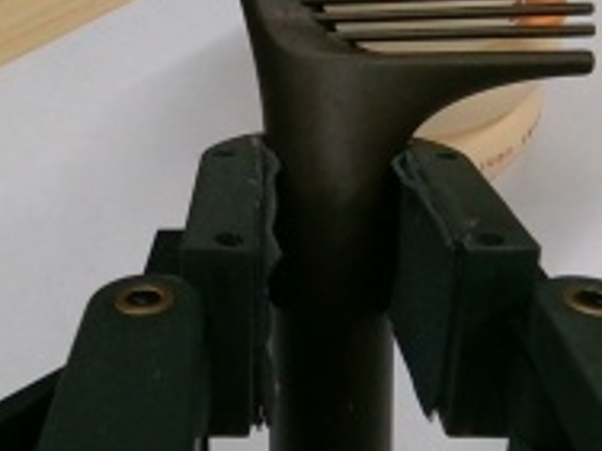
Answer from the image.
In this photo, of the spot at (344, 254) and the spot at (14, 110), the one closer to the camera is the spot at (344, 254).
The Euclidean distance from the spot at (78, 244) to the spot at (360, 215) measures seventeen centimetres.
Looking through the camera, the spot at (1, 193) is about twenty-six centimetres away.
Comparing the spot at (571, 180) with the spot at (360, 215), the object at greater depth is the spot at (571, 180).
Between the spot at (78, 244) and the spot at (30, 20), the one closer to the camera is the spot at (78, 244).
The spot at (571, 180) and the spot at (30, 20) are twenty-eight centimetres apart.
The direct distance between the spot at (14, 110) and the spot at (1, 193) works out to five centimetres.
